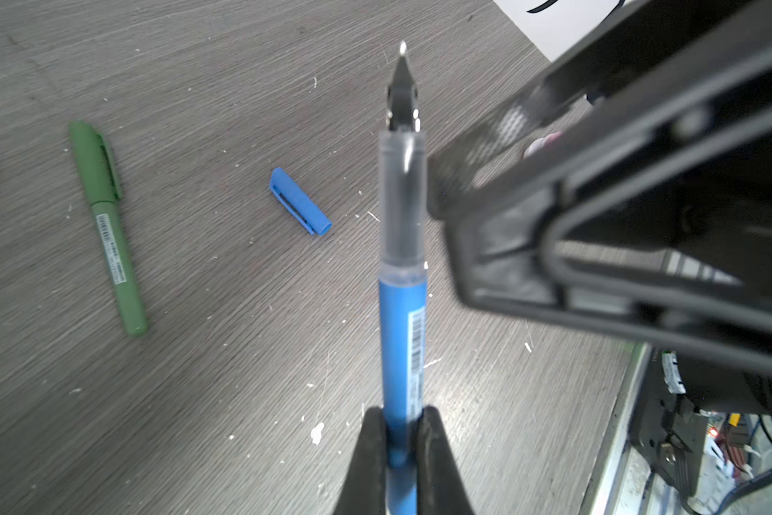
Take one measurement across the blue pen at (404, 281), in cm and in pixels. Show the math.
Actual size: about 1.1 cm
Endpoints: (379, 281), (426, 281)
Size in the image = 426 - 379 = 47 px
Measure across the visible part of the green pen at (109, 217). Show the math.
Actual size: about 13.6 cm
Endpoints: (84, 122), (141, 335)
Size in the image = sqrt((141 - 84)^2 + (335 - 122)^2) = 220 px
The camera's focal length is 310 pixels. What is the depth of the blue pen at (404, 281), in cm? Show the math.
Depth = focal length * actual size / size in the image = 310 * 1.1 / 47 = 7.3 cm
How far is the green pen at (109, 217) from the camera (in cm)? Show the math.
Depth = focal length * actual size / size in the image = 310 * 13.6 / 220 = 19.2 cm
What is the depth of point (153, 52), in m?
0.25
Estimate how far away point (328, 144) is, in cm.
27.6
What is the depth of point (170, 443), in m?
0.17
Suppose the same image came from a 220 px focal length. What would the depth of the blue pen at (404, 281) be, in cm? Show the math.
Depth = focal length * actual size / size in the image = 220 * 1.1 / 47 = 5.1 cm
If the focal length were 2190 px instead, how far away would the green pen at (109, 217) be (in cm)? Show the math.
Depth = focal length * actual size / size in the image = 2190 * 13.6 / 220 = 135.4 cm
